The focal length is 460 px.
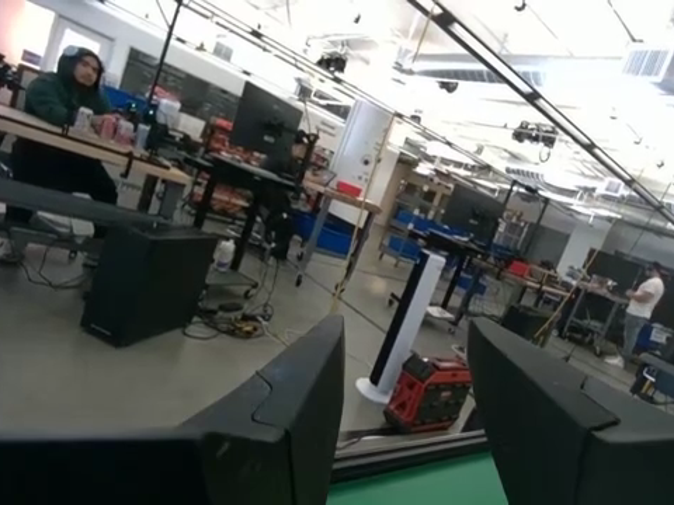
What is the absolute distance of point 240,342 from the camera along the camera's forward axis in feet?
7.882

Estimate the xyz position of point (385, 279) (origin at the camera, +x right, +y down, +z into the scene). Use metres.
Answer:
(0.530, 0.295, 4.884)

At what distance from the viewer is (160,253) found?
1984 millimetres

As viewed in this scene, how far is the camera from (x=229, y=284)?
9.845ft

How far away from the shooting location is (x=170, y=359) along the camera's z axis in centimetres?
201.7

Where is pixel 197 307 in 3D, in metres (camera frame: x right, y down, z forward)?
(-0.755, 0.302, 2.525)

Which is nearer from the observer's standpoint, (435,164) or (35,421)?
(35,421)

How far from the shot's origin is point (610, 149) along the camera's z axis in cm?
426.7

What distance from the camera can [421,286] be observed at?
221.4cm

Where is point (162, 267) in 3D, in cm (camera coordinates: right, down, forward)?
(-75.7, 6.5, 203.1)

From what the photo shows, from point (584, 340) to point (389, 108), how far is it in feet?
10.007

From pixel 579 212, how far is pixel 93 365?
179.80 inches

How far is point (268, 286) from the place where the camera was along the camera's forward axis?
10.714 ft

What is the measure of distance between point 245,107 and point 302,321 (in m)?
1.402

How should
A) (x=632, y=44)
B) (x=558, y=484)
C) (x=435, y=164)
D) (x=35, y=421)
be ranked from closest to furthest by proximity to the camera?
1. (x=558, y=484)
2. (x=35, y=421)
3. (x=632, y=44)
4. (x=435, y=164)

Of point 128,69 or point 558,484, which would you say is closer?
point 558,484

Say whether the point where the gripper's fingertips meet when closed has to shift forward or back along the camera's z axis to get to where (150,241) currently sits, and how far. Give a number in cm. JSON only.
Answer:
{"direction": "forward", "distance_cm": 181.1}

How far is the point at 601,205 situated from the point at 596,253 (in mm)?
537

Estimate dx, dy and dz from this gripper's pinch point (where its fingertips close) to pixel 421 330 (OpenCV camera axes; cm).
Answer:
(63.2, 57.1, 330.4)

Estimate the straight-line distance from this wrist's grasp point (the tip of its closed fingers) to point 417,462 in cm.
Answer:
42.3

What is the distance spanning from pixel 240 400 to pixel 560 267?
514.1 centimetres

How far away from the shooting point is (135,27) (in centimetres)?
407.3

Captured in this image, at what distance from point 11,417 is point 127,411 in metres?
0.319

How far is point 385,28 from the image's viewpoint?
4.222 m

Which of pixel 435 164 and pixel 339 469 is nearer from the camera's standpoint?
pixel 339 469

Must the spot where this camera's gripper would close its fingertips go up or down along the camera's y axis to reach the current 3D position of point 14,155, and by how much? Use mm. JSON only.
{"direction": "up", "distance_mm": 459}

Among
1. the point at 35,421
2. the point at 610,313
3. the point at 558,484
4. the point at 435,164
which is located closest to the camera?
the point at 558,484
